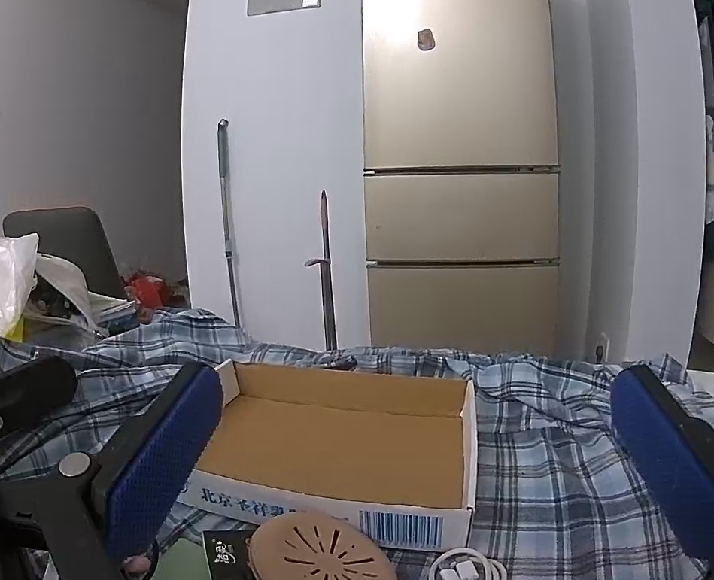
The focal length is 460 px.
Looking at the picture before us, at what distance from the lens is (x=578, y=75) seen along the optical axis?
56.77 inches

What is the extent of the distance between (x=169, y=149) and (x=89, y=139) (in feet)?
2.844

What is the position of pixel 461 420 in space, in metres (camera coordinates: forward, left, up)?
(0.408, -0.093, -0.122)

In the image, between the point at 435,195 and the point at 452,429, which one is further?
the point at 435,195

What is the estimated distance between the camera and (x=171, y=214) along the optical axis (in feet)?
11.656

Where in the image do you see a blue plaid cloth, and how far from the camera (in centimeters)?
(566, 483), 29.6 centimeters

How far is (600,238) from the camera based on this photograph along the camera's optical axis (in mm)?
1494

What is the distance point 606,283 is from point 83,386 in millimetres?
1541

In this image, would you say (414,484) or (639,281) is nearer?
(414,484)

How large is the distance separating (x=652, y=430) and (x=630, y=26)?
4.611 feet

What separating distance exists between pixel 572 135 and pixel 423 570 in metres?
1.644

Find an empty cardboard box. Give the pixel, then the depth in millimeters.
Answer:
(340, 438), 392 millimeters

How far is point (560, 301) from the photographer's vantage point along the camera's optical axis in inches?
65.69

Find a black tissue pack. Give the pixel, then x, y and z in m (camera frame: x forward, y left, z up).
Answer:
[227, 558], at (0.218, 0.074, -0.149)

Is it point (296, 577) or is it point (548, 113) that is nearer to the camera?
point (296, 577)

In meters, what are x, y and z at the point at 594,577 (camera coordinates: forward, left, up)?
(0.203, -0.128, -0.172)

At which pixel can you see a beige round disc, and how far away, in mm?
(325,562), 217 mm

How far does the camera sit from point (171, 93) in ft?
11.068

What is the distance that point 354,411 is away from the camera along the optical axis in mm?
437

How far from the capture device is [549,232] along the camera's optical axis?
1.131 metres

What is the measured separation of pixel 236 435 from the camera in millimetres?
390
